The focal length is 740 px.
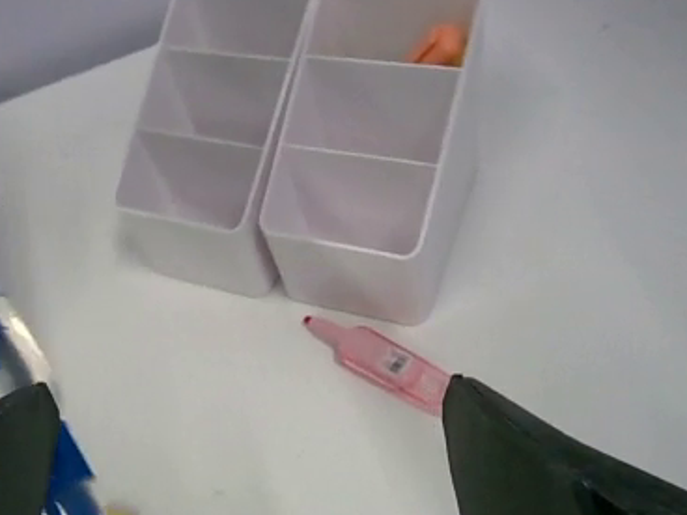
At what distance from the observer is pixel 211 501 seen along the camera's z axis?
0.39m

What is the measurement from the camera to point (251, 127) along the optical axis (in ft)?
1.63

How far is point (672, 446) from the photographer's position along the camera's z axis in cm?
38.2

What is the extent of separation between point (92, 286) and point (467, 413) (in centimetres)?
41.8

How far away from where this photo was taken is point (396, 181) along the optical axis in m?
0.42

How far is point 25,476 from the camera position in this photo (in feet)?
0.41

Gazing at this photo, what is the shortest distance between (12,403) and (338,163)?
0.31 metres

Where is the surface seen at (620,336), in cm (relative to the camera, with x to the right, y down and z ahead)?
(15.4, 4.5, 42.4)

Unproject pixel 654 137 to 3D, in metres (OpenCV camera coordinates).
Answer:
(0.204, -0.079, 0.513)

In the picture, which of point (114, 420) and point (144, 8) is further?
point (144, 8)

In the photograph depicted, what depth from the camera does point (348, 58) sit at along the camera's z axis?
472 mm

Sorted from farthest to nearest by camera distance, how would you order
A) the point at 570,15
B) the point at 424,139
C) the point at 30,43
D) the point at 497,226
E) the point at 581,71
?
the point at 30,43
the point at 570,15
the point at 581,71
the point at 497,226
the point at 424,139

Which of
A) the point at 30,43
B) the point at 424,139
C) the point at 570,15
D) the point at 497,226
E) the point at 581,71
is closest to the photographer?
the point at 424,139

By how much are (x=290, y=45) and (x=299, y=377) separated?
21.3cm

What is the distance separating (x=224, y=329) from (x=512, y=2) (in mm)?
364

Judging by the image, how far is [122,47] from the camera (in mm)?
686

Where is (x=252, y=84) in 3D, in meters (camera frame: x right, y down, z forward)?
(-0.057, -0.107, 0.463)

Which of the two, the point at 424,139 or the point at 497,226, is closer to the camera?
the point at 424,139

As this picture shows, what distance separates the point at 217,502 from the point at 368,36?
0.948ft

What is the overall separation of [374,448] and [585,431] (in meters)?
0.11

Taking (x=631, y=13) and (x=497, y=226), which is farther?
(x=631, y=13)

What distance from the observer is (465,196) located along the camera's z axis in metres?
0.49

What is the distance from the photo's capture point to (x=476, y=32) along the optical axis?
406 mm
